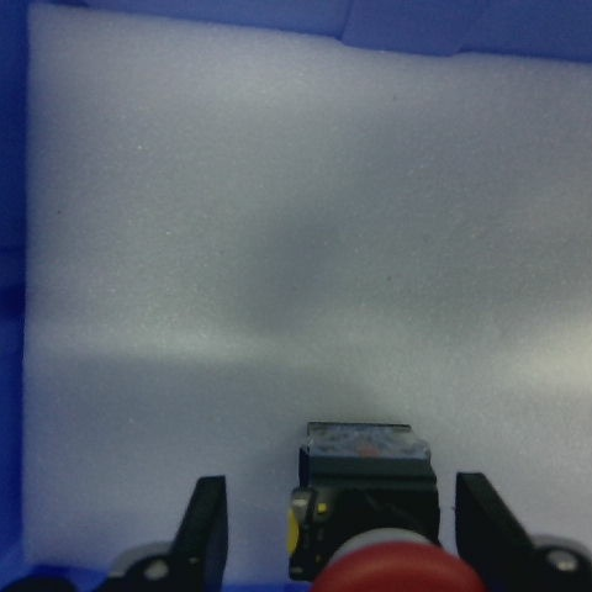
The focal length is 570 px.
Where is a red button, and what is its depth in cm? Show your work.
Location: (386, 566)
Edges: (328, 566), (470, 566)
Size in the image = 470 - 328 = 142 px
True size: about 3.0 cm
Depth = focal length * true size / size in the image = 570 * 3.0 / 142 = 12.0 cm
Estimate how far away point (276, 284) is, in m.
0.181
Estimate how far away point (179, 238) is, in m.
0.179
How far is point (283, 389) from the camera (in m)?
0.186
